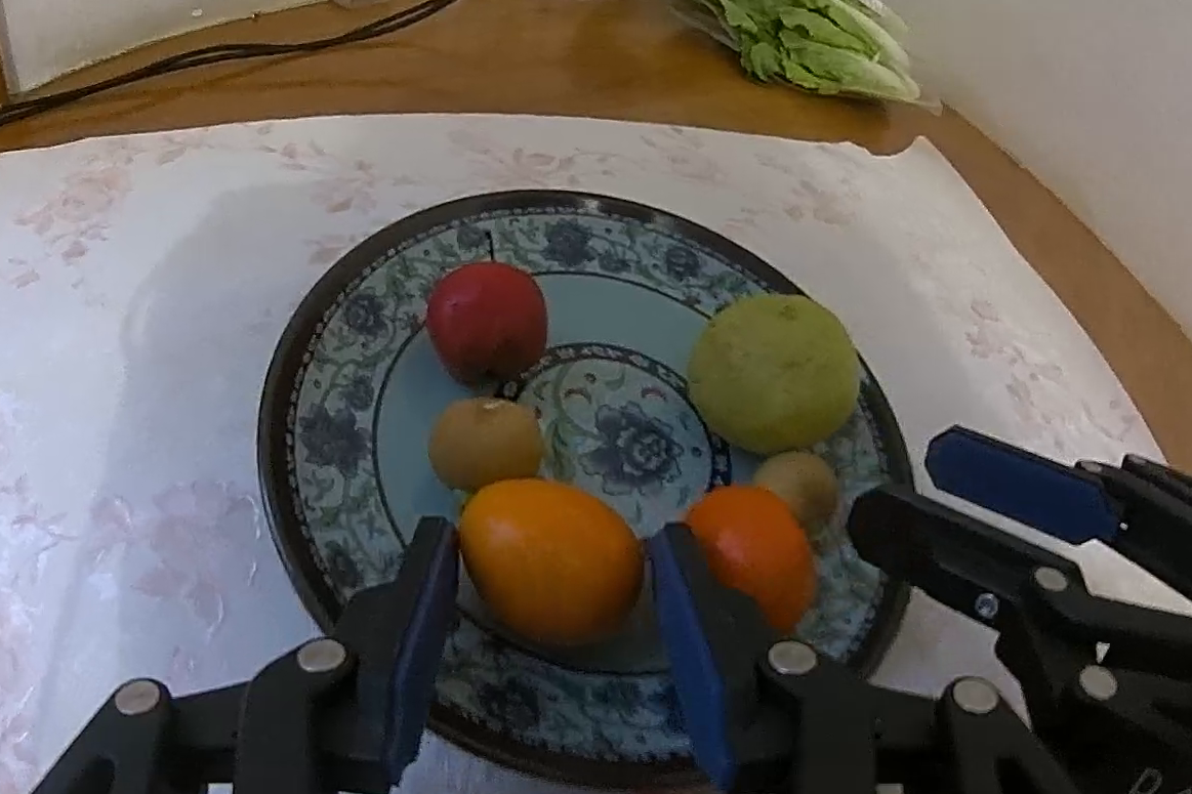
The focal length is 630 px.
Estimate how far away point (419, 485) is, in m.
0.15
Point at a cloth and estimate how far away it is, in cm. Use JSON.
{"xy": [22, 519], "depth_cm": 11.6}
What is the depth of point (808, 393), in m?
0.14
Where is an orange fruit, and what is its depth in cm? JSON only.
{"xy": [551, 556], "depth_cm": 10.9}
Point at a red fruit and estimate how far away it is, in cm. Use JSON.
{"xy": [488, 317], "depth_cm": 15.0}
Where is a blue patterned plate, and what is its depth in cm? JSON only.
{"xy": [630, 280], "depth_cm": 20.5}
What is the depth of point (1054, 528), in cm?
12.1
